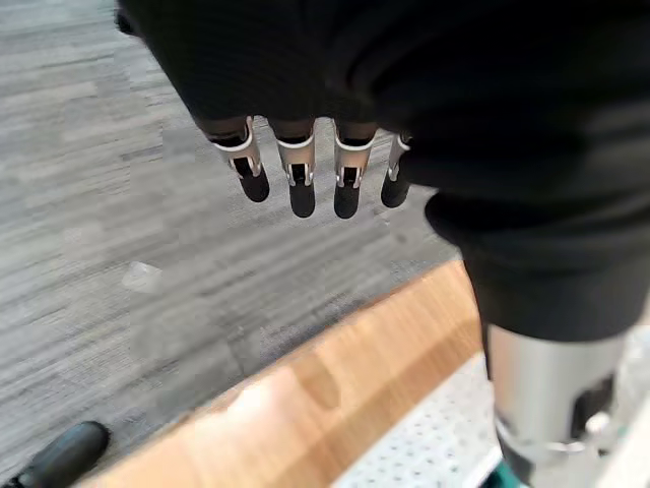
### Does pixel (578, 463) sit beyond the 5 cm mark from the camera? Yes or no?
Yes

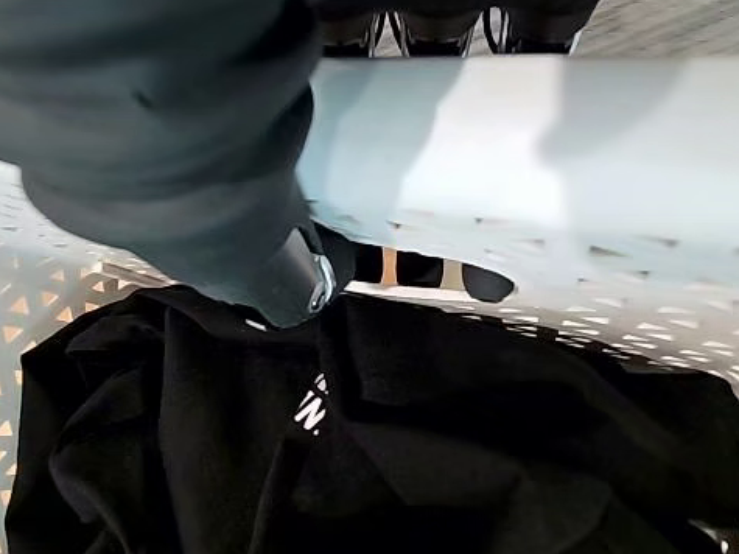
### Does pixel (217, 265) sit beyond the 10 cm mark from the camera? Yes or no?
No

